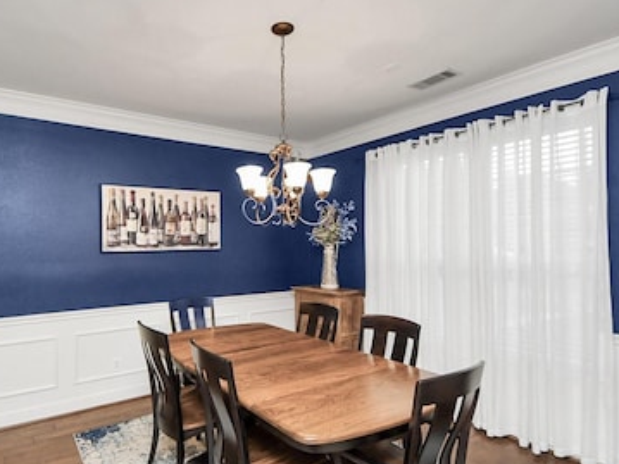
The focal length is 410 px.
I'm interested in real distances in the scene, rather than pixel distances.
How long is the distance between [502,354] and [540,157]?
146 cm

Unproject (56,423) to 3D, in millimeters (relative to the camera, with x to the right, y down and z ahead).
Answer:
(-2100, 1577, 3077)

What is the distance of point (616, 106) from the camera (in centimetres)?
294

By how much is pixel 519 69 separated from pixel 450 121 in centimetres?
65

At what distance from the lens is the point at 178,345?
255 cm

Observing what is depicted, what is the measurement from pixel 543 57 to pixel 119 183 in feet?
11.4

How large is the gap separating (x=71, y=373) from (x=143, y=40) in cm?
278

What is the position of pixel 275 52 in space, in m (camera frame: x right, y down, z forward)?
(-0.25, -1.17, 2.69)

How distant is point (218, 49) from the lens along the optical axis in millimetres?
2578

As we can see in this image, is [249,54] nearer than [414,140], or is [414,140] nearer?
[249,54]

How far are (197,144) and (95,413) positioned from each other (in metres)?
2.76

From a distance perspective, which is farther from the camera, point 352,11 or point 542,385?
point 542,385

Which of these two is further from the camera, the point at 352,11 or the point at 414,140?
the point at 414,140

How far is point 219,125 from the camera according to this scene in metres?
4.25

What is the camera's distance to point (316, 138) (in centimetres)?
501

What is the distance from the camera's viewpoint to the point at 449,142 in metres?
3.66

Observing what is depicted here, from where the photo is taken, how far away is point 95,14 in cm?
208

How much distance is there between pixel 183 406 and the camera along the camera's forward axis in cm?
245

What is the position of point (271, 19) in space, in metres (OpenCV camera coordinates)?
(-0.23, -1.17, 2.28)

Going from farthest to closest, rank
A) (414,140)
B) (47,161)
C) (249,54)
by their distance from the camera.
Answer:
(414,140), (47,161), (249,54)

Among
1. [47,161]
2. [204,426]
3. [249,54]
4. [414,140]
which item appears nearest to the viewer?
[204,426]

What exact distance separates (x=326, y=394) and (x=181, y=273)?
105 inches

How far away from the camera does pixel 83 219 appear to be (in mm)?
3442
